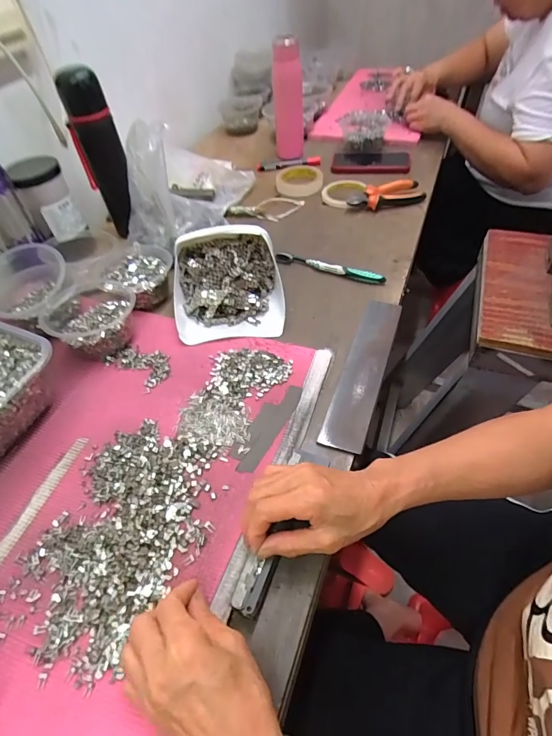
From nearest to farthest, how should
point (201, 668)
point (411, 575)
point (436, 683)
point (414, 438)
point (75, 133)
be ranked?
point (201, 668), point (436, 683), point (411, 575), point (75, 133), point (414, 438)

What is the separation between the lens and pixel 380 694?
459 mm

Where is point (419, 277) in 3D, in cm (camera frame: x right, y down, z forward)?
(56.6, -35.7, 154.1)

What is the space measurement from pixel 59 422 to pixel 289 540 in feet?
1.04

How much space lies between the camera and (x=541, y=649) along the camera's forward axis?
0.908 feet

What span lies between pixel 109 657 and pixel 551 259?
78.2cm

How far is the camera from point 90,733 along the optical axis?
0.28 metres

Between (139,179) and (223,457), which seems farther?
(139,179)

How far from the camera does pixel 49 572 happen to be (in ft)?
1.17

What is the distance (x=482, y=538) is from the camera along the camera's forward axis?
0.52 metres

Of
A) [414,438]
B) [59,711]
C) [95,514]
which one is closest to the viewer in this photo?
[59,711]

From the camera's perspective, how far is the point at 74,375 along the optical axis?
0.51 metres

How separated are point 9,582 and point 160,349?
0.969 ft

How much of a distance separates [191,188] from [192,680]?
2.794 feet

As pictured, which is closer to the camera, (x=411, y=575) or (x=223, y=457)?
(x=223, y=457)

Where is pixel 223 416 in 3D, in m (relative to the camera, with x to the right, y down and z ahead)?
(-0.060, 0.056, 0.450)

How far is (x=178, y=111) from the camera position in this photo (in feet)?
3.45

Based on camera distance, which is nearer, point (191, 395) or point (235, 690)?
point (235, 690)

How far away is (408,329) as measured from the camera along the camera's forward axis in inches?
63.74

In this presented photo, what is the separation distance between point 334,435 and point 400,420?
33.39 inches

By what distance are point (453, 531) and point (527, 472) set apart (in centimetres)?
22.5

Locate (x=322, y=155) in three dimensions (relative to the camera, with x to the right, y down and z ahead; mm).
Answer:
(122, -558, 1025)

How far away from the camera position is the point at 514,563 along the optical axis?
50.2 cm
